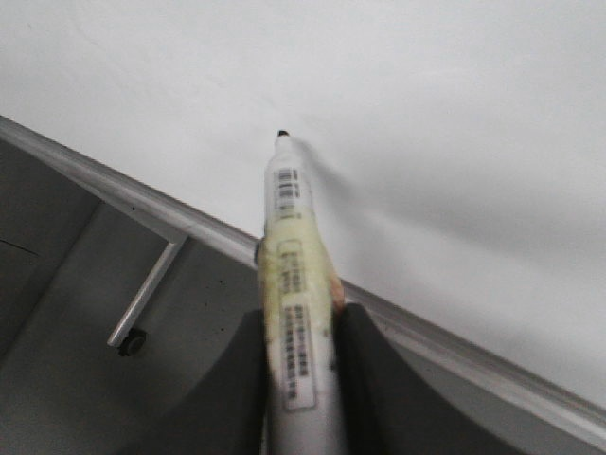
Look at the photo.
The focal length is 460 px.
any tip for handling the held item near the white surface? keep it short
Keep tip pressure light

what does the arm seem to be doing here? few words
Marking the white surface

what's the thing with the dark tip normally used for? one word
Writing

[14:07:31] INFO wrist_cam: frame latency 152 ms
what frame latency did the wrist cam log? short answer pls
152 ms

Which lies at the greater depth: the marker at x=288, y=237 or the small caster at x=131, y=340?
small caster

